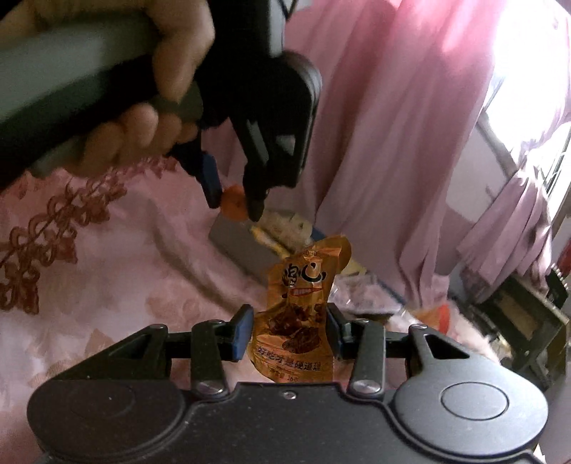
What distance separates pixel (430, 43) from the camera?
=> About 15.8 inches.
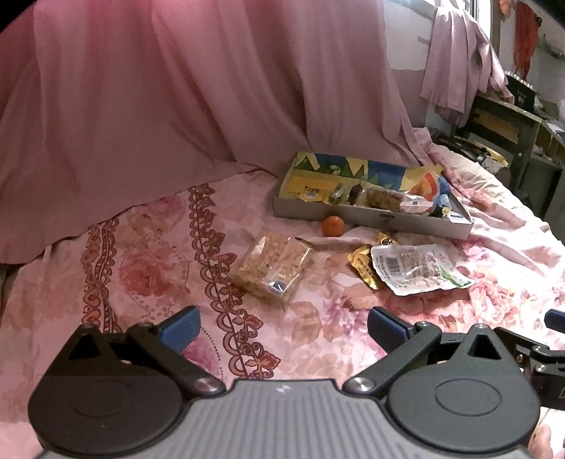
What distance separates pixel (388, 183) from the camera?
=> About 21.7 inches.
